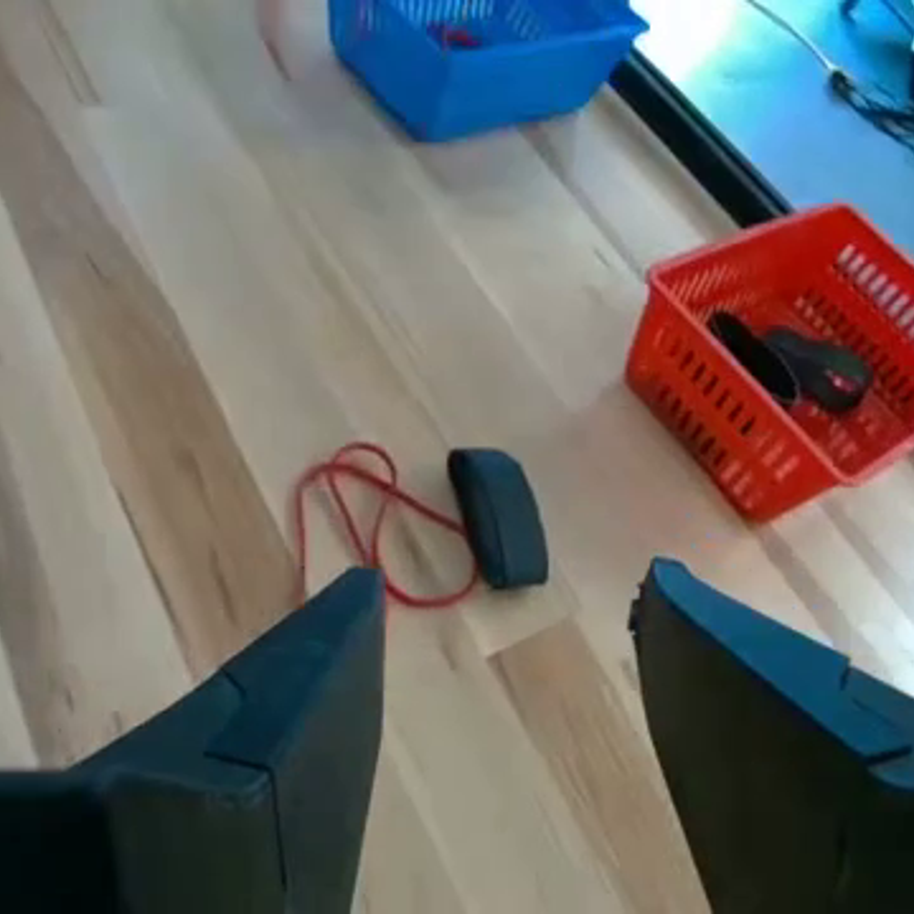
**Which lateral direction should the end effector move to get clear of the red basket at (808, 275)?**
Left.

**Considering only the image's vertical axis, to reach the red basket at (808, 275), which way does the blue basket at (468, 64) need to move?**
Down.

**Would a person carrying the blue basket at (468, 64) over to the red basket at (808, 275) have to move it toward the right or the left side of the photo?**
Right.

